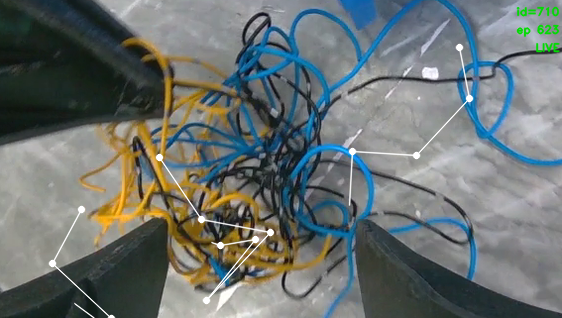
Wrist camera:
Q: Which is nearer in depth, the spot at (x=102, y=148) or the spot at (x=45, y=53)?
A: The spot at (x=45, y=53)
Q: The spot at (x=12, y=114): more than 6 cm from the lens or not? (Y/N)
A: Y
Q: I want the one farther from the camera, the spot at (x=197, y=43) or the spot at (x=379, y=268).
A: The spot at (x=197, y=43)
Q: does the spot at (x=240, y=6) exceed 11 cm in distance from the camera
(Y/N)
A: Y
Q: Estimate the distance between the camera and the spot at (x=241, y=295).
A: Roughly 21.5 cm
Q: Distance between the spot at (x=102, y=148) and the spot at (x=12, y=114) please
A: Roughly 12.1 cm
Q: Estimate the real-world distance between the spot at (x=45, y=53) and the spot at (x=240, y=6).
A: Roughly 11.8 cm
